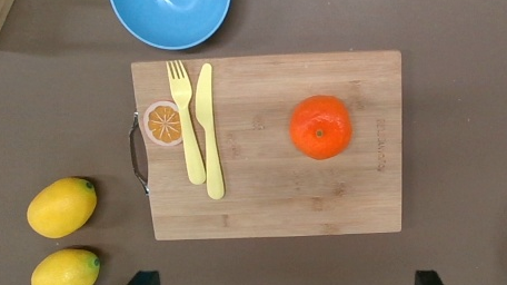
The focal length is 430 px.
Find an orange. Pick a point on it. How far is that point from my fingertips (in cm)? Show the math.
Where the fingertips would meet: pixel (288, 280), depth ≈ 16.4 cm
Orange: pixel (320, 126), depth ≈ 48.0 cm
Forward = object depth − fingertip depth = 48.0 − 16.4 = 31.6 cm
Right of the fingertips ≈ 1.6 cm
Down from the fingertips ≈ -5.2 cm
Total distance = √(forward² + right² + down²) = √(31.6² + 1.6² + (-5.2)²) = 32.1 cm
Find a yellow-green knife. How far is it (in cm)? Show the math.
Position in the image: (205, 96)
Edges: (201, 68), (215, 198)
Size in pixels = √((215 − 201)² + (198 − 68)²) = 131 px
Real size ≈ 16.7 cm
Depth = focal length × real size / size in pixels = 430 × 16.7 / 131 = 54.8 cm
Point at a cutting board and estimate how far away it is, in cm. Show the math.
Position in the image: (284, 193)
Edges: (145, 150), (402, 141)
Size in pixels = √((402 − 145)² + (150 − 141)²) = 257 px
Real size ≈ 32.6 cm
Depth = focal length × real size / size in pixels = 430 × 32.6 / 257 = 54.5 cm
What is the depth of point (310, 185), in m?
0.558
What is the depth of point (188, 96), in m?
0.529
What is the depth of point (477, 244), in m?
0.589
